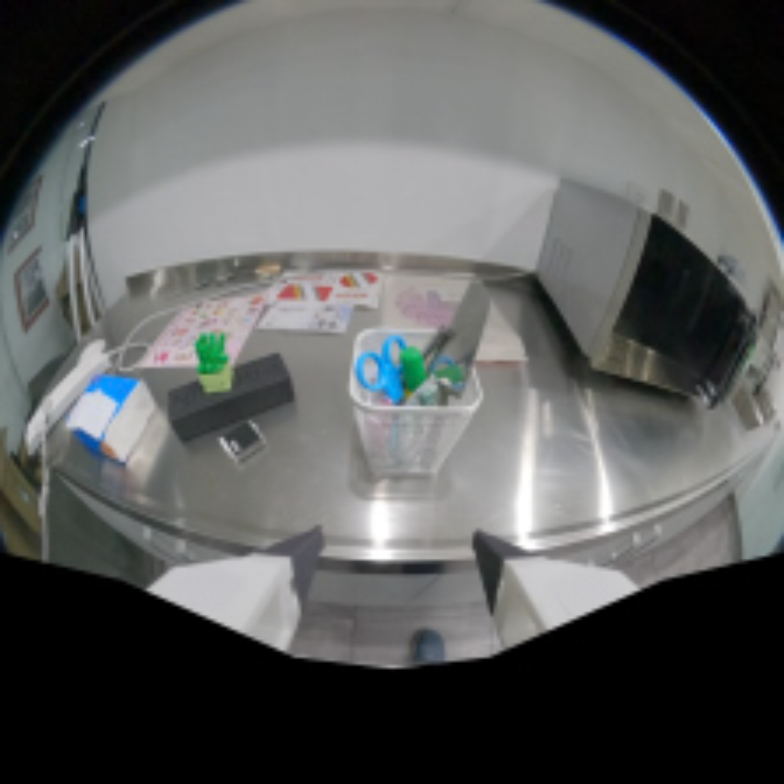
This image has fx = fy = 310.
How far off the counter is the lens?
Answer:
26.6 cm
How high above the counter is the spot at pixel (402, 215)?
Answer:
12.8 cm
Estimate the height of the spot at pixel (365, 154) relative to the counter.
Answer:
26.9 cm
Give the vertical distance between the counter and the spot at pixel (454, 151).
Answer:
29.4 cm
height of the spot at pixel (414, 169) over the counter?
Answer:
23.8 cm
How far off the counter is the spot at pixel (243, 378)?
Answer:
3.6 cm
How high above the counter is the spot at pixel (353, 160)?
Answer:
25.5 cm
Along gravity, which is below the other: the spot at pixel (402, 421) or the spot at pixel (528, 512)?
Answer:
the spot at pixel (528, 512)
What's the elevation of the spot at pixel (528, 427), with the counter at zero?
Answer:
0.0 cm
